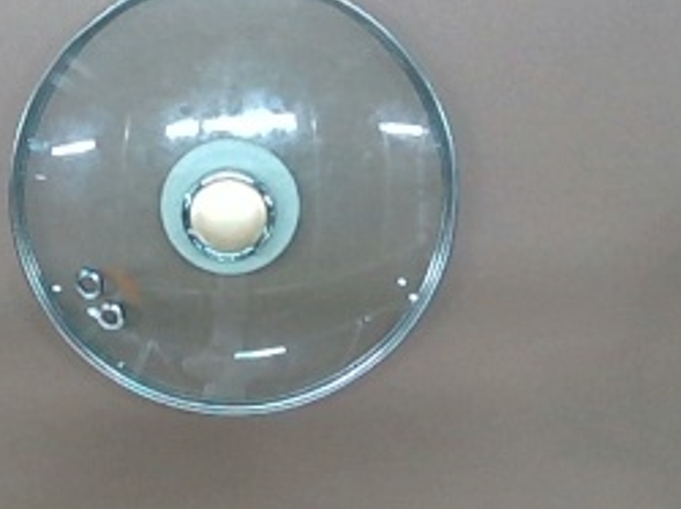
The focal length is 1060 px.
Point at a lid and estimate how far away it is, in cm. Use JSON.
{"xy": [238, 181], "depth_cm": 51.3}
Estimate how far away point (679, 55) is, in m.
0.557
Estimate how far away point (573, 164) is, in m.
0.564
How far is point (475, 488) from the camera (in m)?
0.585
